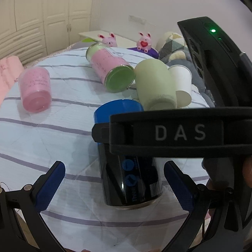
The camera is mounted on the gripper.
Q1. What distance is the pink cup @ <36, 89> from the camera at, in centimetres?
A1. about 13.9 centimetres

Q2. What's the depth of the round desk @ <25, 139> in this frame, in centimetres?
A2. about 13.9 centimetres

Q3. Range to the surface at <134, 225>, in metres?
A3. about 0.113 metres

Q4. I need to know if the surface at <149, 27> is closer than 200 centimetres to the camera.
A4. yes

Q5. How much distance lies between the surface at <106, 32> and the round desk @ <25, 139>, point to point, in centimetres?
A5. about 181.8 centimetres

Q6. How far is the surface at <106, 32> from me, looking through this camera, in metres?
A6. about 1.319 metres

